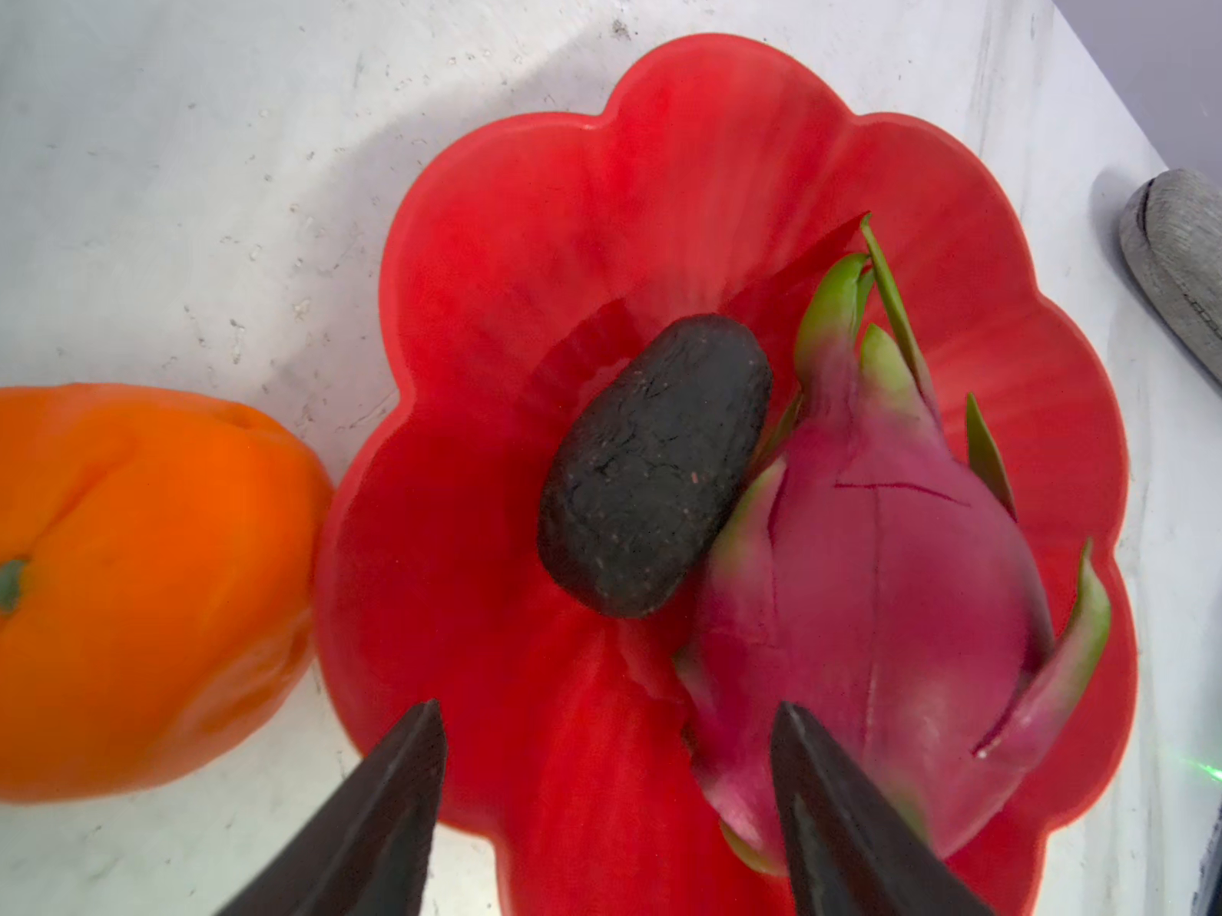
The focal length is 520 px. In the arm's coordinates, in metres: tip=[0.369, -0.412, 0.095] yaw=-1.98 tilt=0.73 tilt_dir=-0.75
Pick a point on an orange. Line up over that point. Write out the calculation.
Orange: pixel (97, 583)
Spot straight below the gripper: (558, 685)
Gap right in the image ≈ -0.082 m
Gap up in the image ≈ 0.028 m
Image right, in the arm's axes = (cos(yaw), sin(yaw)) = (cos(-1.98), sin(-1.98)) = (-0.398, -0.917)
Image up, in the arm's axes = (-sin(yaw), cos(yaw)) = (0.917, -0.398)
Move = gap right × image right + gap up × image up = -0.082 × (-0.398, -0.917) + 0.028 × (0.917, -0.398) = (0.058, 0.064) m
New position = tip + move = (0.369, -0.412) + (0.058, 0.064) = (0.427, -0.348) m
Distance to move = √(0.058² + 0.064²) = 0.086 m
Lined up before moving (within 0.02 m)? 0.086 ≥ 0.02, so no
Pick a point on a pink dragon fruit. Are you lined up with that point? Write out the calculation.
Pink dragon fruit: pixel (877, 603)
Spot straight below the gripper: (558, 685)
Gap right in the image ≈ 0.057 m
Gap up in the image ≈ 0.022 m
Image right, in the arm's axes = (cos(yaw), sin(yaw)) = (cos(-1.98), sin(-1.98)) = (-0.398, -0.917)
Image up, in the arm's axes = (-sin(yaw), cos(yaw)) = (0.917, -0.398)
Move = gap right × image right + gap up × image up = 0.057 × (-0.398, -0.917) + 0.022 × (0.917, -0.398) = (-0.003, -0.061) m
New position = tip + move = (0.369, -0.412) + (-0.003, -0.061) = (0.366, -0.473) m
Distance to move = √((-0.003)² + (-0.061)²) = 0.061 m
Lined up (within 0.02 m)? 0.061 ≥ 0.02, so no
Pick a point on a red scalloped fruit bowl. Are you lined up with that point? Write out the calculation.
Red scalloped fruit bowl: pixel (608, 196)
Spot straight below the gripper: (558, 685)
Gap right in the image ≈ 0.007 m
Gap up in the image ≈ 0.129 m
Image right, in the arm's axes = (cos(yaw), sin(yaw)) = (cos(-1.98), sin(-1.98)) = (-0.398, -0.917)
Image up, in the arm's axes = (-sin(yaw), cos(yaw)) = (0.917, -0.398)
Move = gap right × image right + gap up × image up = 0.007 × (-0.398, -0.917) + 0.129 × (0.917, -0.398) = (0.116, -0.058) m
New position = tip + move = (0.369, -0.412) + (0.116, -0.058) = (0.485, -0.470) m
Distance to move = √(0.116² + (-0.058)²) = 0.130 m
Lined up (within 0.02 m)? 0.130 ≥ 0.02, so no
